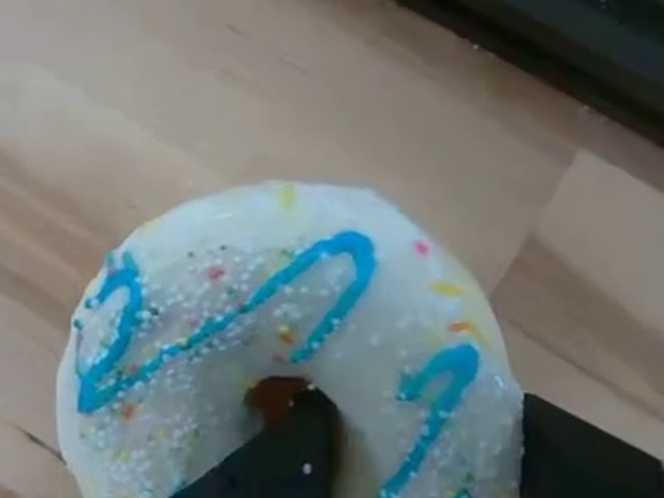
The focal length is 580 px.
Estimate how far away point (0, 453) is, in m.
0.127
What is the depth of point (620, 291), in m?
0.116
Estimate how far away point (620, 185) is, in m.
0.116
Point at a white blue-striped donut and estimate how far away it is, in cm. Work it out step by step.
Location: (284, 280)
Edge pixels: (86, 293), (515, 485)
Apparent size = sqrt((515 - 86)^2 + (485 - 293)^2) = 470 px
Physical size ≈ 7.6 cm
Depth = focal length * physical size / apparent size = 580 * 7.6 / 470 = 9.4 cm
